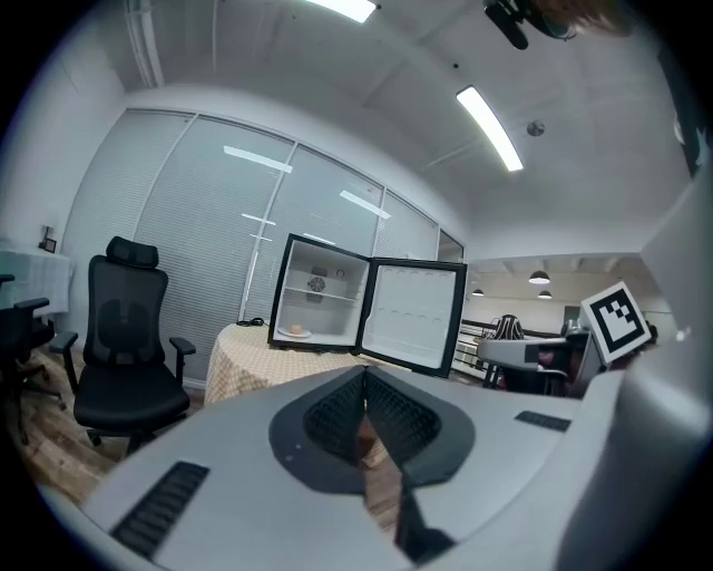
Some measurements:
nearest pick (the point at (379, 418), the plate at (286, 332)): The point at (379, 418).
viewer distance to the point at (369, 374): 10 cm.
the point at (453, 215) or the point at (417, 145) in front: The point at (417, 145).
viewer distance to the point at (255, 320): 90 cm.
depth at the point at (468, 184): 276 cm.
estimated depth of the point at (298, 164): 134 cm.
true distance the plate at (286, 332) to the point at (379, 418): 70 cm.
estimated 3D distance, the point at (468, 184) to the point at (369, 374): 405 cm.
